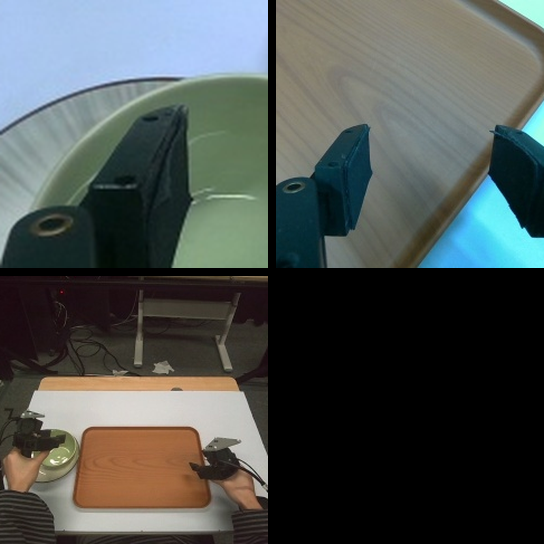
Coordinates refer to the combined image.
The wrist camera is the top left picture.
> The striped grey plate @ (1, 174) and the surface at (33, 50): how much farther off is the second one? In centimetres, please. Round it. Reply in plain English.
The surface at (33, 50) sits 5 cm further back.
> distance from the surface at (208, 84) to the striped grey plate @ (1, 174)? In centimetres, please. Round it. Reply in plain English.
Estimated: 9 cm.
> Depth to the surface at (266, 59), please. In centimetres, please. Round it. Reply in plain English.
Estimated at 22 cm.
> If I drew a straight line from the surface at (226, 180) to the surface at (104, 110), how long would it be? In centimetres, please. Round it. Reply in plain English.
Estimated: 6 cm.
